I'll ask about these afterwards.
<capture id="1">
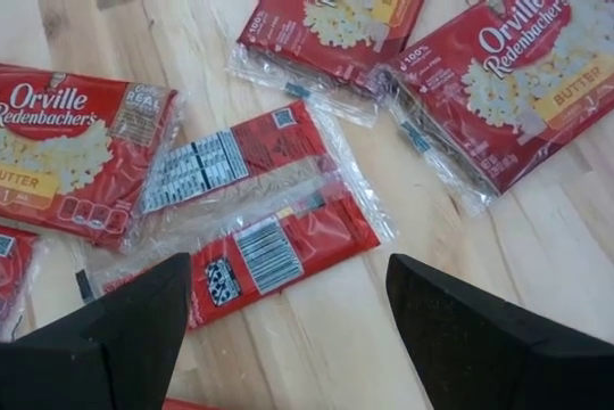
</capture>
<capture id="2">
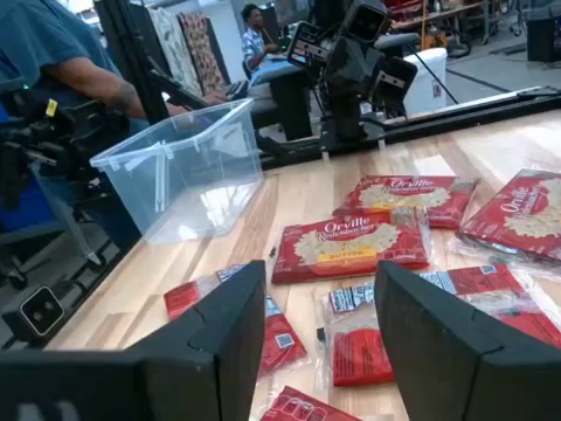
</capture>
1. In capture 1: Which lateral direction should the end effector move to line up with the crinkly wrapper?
left
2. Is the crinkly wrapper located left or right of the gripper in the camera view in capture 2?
right
